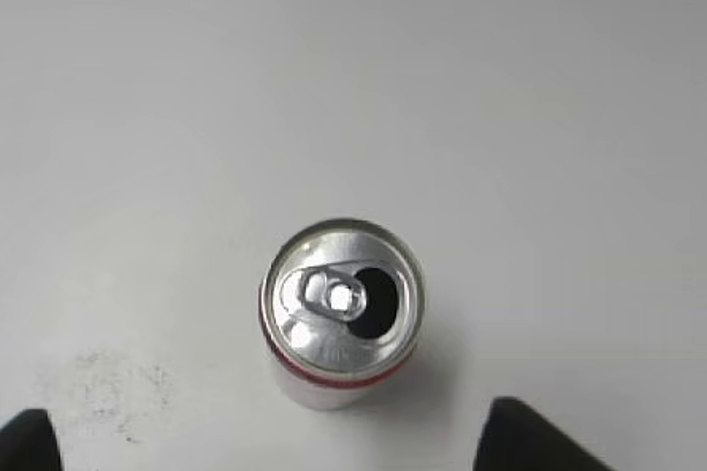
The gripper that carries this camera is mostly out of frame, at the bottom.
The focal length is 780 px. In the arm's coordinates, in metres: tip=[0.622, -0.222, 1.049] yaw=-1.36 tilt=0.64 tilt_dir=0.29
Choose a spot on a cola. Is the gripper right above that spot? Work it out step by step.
Cola: at (343, 311)
Spot straight below the gripper: (296, 469)
Error right in the image ≈ 0.018 m
Error up in the image ≈ 0.048 m
Image right, in the arm's axes = (cos(yaw), sin(yaw)) = (cos(-1.36), sin(-1.36)) = (0.209, -0.978)
Image up, in the arm's axes = (-sin(yaw), cos(yaw)) = (0.978, 0.209)
Move = error right × image right + error up × image up = 0.018 × (0.209, -0.978) + 0.048 × (0.978, 0.209) = (0.051, -0.008) m
Target = tip + move = (0.622, -0.222) + (0.051, -0.008) = (0.673, -0.230) m
Distance to move = √(0.051² + (-0.008)²) = 0.052 m
Lined up (within 0.02 m)? 0.052 ≥ 0.02, so no
